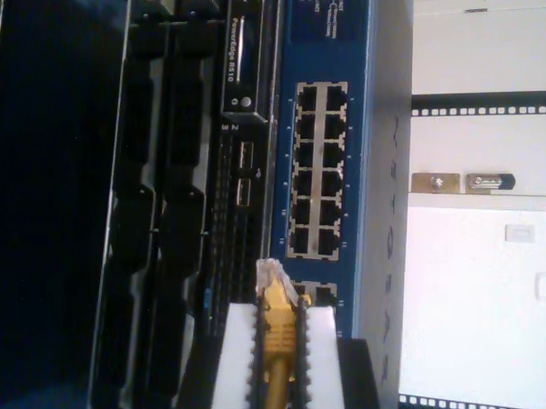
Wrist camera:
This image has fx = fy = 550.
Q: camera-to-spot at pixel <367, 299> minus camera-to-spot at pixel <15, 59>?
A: Estimated -8.3 cm.
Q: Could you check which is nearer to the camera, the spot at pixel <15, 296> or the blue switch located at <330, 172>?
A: That would be the blue switch located at <330, 172>.
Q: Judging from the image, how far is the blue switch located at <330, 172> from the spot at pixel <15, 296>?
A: Best guess: 23.9 cm.
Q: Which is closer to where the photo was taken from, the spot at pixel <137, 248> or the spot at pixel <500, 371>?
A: the spot at pixel <137, 248>
